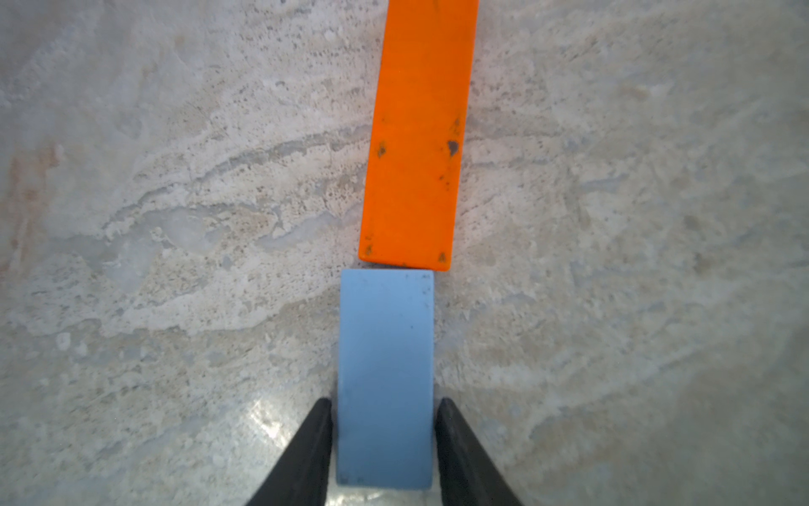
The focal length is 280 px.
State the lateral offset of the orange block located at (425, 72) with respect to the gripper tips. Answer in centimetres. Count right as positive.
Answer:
1.1
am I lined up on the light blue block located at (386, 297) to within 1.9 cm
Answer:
No.
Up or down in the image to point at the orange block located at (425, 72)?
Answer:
up
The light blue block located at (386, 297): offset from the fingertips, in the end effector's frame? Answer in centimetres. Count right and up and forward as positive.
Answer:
[-0.1, 3.8, 0.9]
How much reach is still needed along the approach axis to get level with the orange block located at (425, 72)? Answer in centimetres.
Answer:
4.1
